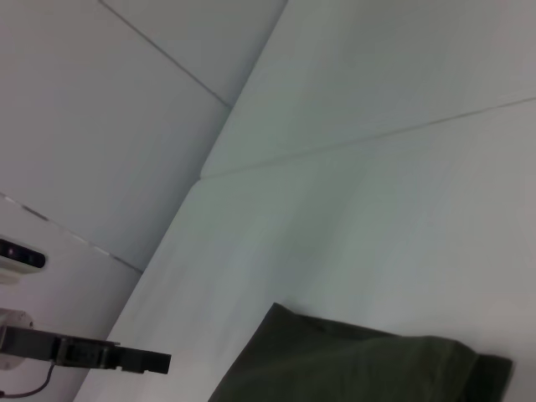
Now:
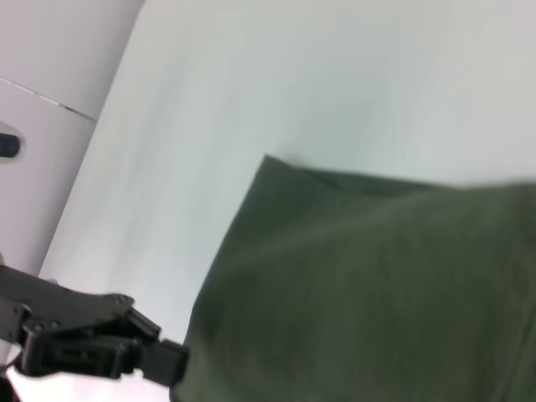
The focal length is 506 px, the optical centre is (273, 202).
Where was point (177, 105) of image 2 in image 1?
[209, 261]
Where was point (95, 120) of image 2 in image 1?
[140, 271]
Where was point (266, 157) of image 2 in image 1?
[275, 304]
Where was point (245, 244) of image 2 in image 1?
[252, 374]
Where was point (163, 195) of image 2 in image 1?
[190, 334]
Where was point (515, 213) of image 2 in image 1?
[436, 349]
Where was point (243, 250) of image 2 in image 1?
[250, 378]
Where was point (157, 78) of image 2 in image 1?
[196, 239]
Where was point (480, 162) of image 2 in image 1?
[417, 313]
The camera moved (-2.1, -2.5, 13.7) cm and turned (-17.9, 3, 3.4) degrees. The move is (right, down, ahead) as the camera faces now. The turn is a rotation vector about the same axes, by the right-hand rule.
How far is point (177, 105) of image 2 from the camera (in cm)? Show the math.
Same point in image 1: (209, 261)
Lens distortion: small
With the camera's turn undone = (209, 261) rotated by (17.9, -3, -3.4) degrees = (180, 106)
Shift in x = 180 - 177 = 3 px, too small to triangulate
Estimated depth ~ 61.1 cm
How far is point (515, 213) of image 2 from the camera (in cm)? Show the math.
Same point in image 1: (436, 349)
Lens distortion: small
With the camera's turn undone = (436, 349) rotated by (17.9, -3, -3.4) degrees = (405, 178)
Shift in x = 405 - 515 = -110 px
Pixels from centre = 405 - 273 = 132 px
Depth = (focal length * move right - pixels from centre * move ahead) / shift = (506 * (-2.1) - 132 * 13.7) / (-110) = (-1062.6 - 1808.4) / (-110) = -2871 / (-110) = 26.1 cm
